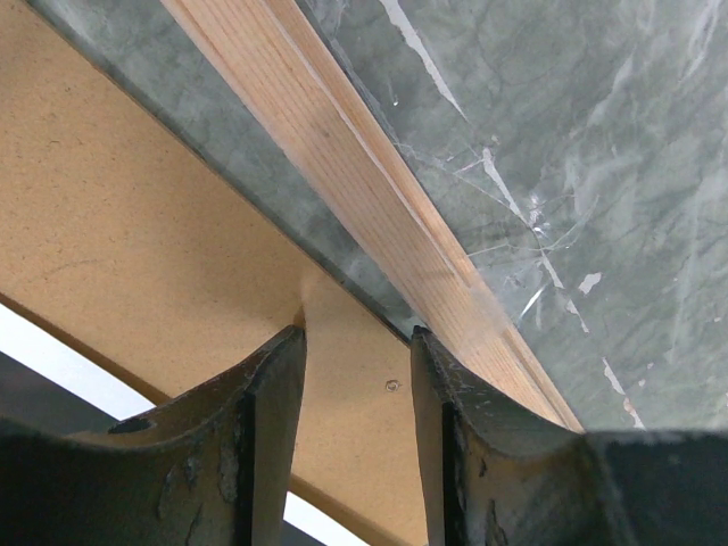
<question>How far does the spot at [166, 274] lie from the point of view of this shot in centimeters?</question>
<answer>Around 13.9 cm.</answer>
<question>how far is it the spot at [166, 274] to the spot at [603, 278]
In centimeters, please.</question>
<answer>Just about 13.8 cm.</answer>
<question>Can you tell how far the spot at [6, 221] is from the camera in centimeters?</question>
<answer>That's 12.6 cm.</answer>
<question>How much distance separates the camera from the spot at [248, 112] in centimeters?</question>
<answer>12.1 cm from the camera.</answer>
